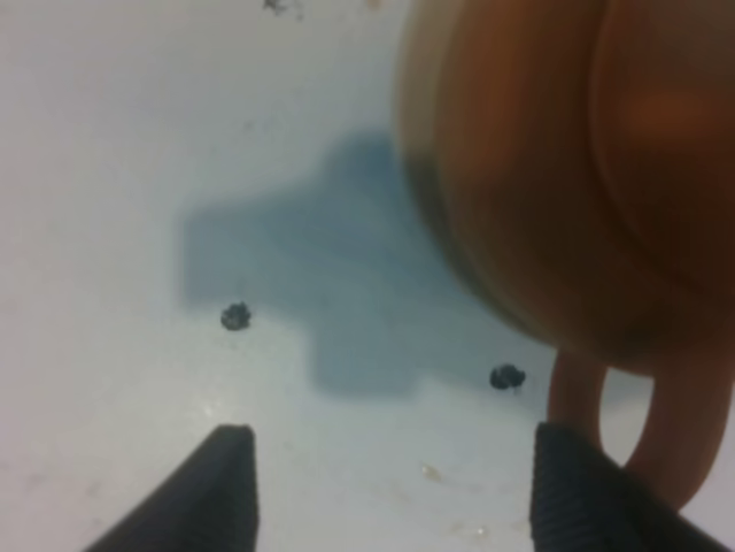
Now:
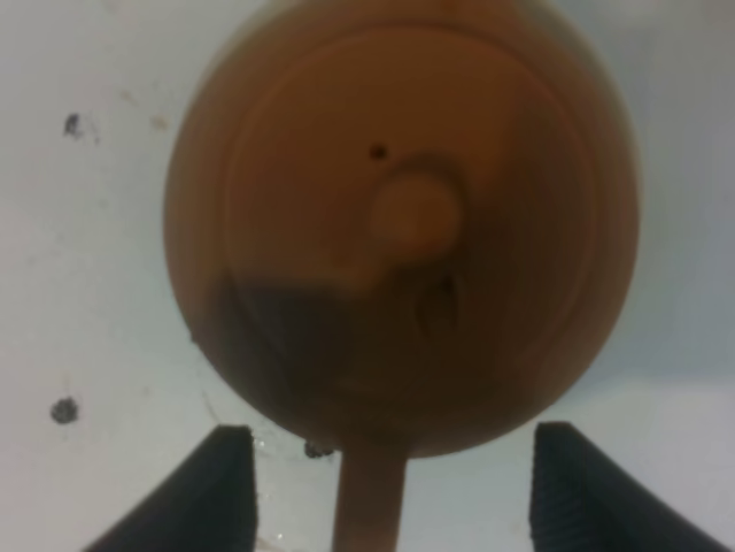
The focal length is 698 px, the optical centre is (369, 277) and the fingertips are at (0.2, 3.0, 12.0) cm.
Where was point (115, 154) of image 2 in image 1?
[320, 34]
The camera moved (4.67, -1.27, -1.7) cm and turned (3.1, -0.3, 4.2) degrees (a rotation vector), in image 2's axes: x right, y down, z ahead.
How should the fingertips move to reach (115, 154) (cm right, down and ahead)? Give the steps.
Same point in image 1: (320, 34)
Lens distortion: small
Corrected for the turn = (320, 34) rotated by (-3.1, 0.3, -4.2) degrees = (308, 80)
Parallax in x = 308 − 115 = 193 px
Pixels from centre = 308 − 369 = -61 px
Depth = (focal length × move right − pixels from centre × move ahead) / parallax = (698 × 4.67 − (-61) × (-1.7)) / 193 = (3259.66 − 103.7) / 193 = 3155.96 / 193 = 16.4 cm
Right of the camera = (x − centre x) × depth / focal length = (115 − 369) × 16.4 / 698 = -6.0 cm
Down from the camera = (y − centre y) × depth / focal length = (154 − 277) × 16.4 / 698 = -2.9 cm
From the fingertips = (right, down, depth) − fingertips = (-6.0, -2.9, 16.4) − (0.2, 3.0, 12.0) = (-6.2, -5.9, 4.4) cm
Between the fingers? no
